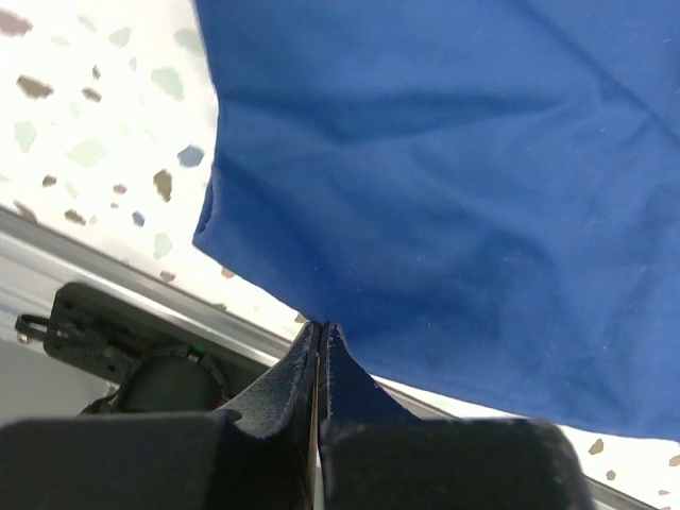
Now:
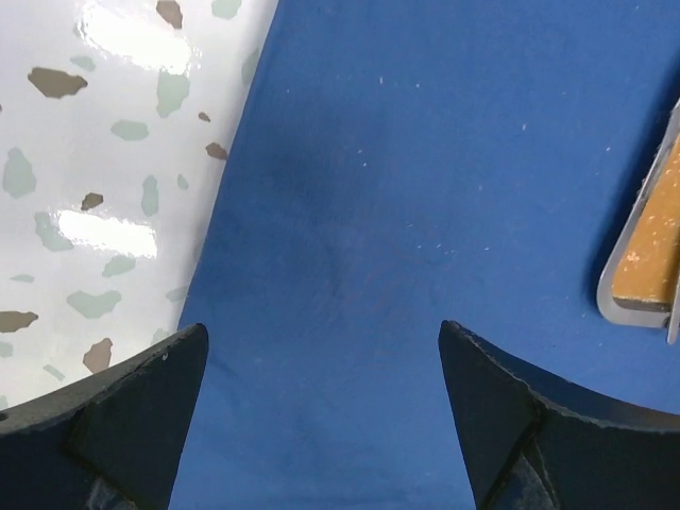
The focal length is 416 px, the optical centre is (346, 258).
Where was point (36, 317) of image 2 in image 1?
out of view
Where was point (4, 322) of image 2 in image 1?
out of view
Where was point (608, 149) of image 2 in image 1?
out of view
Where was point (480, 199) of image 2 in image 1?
out of view
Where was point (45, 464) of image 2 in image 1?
on the gripper
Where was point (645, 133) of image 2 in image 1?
out of view
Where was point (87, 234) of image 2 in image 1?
out of view
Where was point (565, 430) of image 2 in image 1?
on the gripper
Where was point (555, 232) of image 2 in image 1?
out of view
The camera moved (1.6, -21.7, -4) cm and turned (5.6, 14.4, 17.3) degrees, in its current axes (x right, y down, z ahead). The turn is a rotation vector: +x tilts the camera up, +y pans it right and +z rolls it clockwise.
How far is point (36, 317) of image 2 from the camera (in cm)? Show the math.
Match in image 1: out of view, so can't triangulate
Depth by eye ≈ 18.7 cm
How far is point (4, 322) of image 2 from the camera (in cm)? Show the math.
Match in image 1: out of view, so can't triangulate
Depth by eye ≈ 18.4 cm
